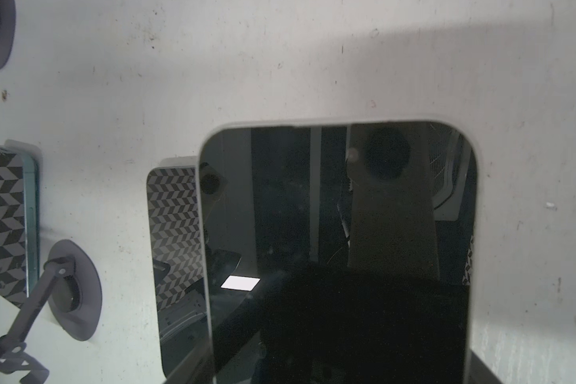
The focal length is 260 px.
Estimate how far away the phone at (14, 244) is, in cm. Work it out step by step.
Physical size: about 14.4 cm
Edges: (12, 148), (16, 306)
Size in pixels = sqrt((16 - 12)^2 + (306 - 148)^2) = 158 px
Distance from the camera = focal length * physical size / size in pixels = 260 * 14.4 / 158 = 23.7 cm
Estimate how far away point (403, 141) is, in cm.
6.3
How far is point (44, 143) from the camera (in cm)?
24.0
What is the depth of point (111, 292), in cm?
21.8
